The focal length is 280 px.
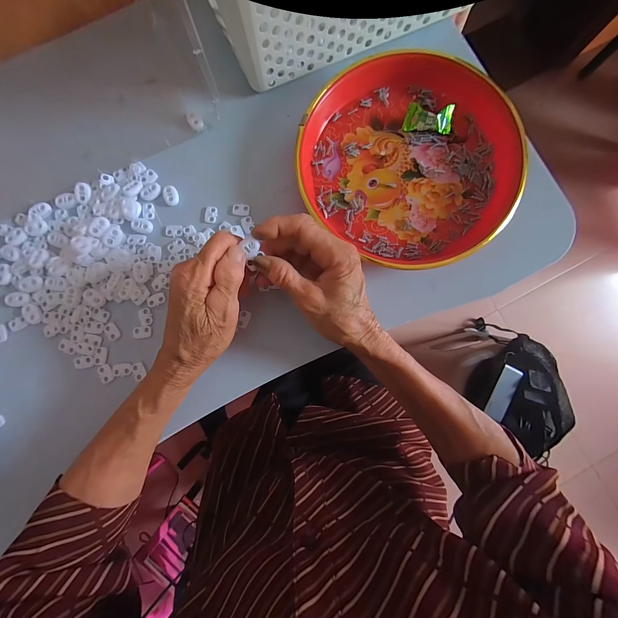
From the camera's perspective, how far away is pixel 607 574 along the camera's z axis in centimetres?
18.3

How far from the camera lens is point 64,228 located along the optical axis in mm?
296

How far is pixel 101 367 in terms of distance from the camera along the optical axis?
0.282 meters

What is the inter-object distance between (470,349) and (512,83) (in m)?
1.539

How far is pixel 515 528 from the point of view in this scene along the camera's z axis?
0.223m

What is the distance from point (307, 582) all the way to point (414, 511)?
145 millimetres

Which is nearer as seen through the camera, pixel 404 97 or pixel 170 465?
pixel 404 97

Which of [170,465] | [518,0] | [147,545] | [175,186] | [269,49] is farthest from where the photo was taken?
[518,0]

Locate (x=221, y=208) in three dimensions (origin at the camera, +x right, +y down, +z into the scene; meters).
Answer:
(-0.095, -0.109, 0.301)

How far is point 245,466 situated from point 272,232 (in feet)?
1.023

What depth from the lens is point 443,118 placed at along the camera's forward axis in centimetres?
28.9

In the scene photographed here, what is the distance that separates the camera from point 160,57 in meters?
0.311

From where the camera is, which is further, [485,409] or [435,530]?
[485,409]

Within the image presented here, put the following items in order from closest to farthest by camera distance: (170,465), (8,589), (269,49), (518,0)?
(8,589) < (269,49) < (170,465) < (518,0)

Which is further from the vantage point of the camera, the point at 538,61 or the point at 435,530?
the point at 538,61

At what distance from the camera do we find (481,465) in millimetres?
247

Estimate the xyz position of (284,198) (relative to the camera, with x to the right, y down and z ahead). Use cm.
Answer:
(-2.6, -11.9, 30.0)

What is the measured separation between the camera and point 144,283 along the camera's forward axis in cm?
29.0

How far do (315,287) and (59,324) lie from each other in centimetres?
27.0

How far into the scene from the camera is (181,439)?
0.971 m

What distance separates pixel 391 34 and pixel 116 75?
1.008ft

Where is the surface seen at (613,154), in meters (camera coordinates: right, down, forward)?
(1.163, -0.590, 1.062)

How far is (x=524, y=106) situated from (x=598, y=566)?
1.609 meters
